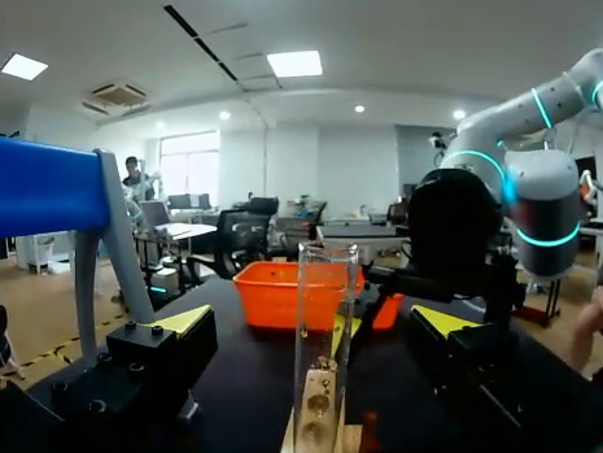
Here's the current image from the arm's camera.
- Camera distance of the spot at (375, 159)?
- The spot at (375, 159) sits about 202.4 inches away.
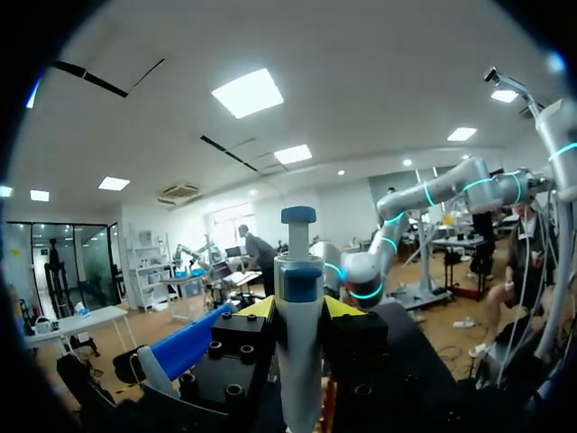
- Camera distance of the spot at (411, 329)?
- The spot at (411, 329) sits about 21.2 inches away.
